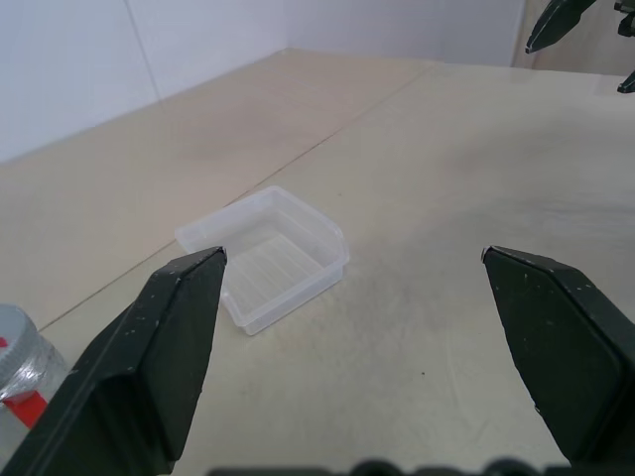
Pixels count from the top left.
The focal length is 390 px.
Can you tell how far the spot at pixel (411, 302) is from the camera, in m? 0.275 meters
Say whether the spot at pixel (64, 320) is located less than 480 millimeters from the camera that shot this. Yes
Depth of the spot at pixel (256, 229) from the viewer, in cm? 36.0 centimeters
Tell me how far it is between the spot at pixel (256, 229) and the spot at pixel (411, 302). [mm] 158 millimeters
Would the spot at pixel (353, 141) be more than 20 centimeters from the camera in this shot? Yes
